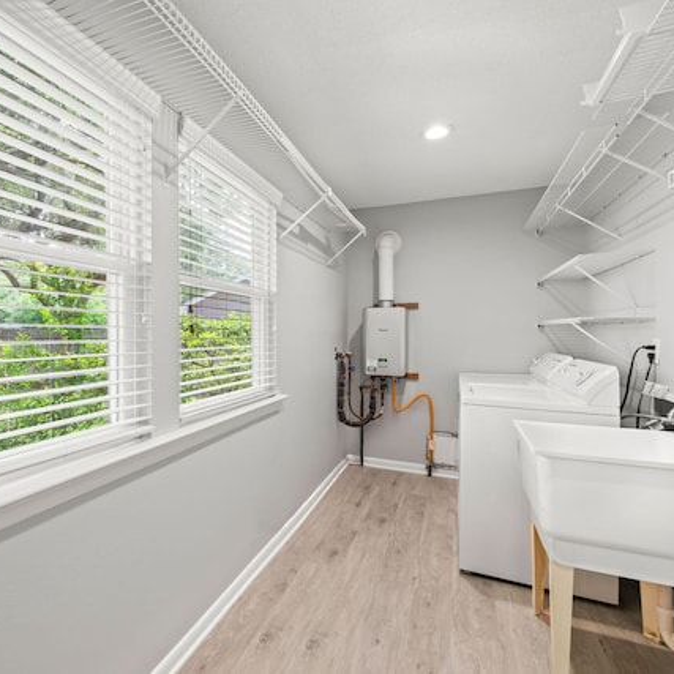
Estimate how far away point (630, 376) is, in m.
2.360
